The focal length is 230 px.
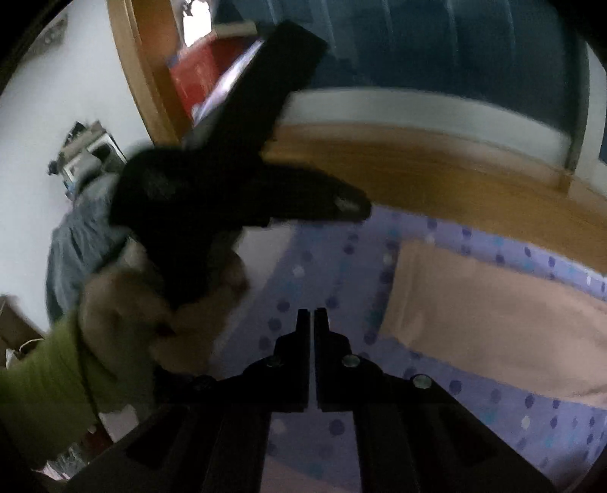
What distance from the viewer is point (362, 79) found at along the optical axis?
0.27 metres

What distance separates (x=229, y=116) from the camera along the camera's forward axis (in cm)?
6.7

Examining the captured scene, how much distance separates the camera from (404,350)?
0.534 ft

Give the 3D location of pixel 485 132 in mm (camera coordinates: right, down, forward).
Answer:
(240, -166, 211)

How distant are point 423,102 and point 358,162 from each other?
0.503ft

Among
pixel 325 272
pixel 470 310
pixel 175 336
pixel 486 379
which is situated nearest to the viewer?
pixel 175 336

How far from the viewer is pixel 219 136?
67 millimetres

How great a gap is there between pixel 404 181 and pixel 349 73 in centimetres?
20.7

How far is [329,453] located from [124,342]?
0.15 metres

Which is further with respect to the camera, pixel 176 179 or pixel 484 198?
pixel 484 198

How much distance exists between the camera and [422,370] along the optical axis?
14.9cm

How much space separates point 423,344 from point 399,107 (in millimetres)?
305

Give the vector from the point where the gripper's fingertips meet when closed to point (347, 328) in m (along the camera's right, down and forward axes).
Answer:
(0.033, 0.024, 0.058)

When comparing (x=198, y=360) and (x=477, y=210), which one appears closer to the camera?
(x=198, y=360)

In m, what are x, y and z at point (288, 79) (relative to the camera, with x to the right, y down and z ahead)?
(-0.007, -0.071, 0.074)

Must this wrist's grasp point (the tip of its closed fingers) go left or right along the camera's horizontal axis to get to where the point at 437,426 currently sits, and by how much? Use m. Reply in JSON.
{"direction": "right", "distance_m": 0.039}

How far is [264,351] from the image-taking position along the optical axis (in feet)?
0.62

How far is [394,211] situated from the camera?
0.818 feet

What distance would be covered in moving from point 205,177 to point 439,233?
9.04 inches

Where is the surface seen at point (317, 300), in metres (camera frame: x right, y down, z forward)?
(0.010, 0.040, 0.211)

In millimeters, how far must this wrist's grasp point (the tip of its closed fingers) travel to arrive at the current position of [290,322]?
79

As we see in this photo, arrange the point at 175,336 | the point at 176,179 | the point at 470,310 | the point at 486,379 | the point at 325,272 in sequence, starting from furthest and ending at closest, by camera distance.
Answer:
the point at 325,272 → the point at 470,310 → the point at 486,379 → the point at 175,336 → the point at 176,179

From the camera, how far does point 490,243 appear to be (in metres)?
0.19

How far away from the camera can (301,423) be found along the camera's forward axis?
0.470 feet

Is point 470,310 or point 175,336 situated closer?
point 175,336

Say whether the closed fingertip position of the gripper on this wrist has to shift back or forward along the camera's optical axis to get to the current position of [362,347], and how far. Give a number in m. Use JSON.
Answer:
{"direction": "forward", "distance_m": 0.045}

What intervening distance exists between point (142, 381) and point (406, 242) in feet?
0.80
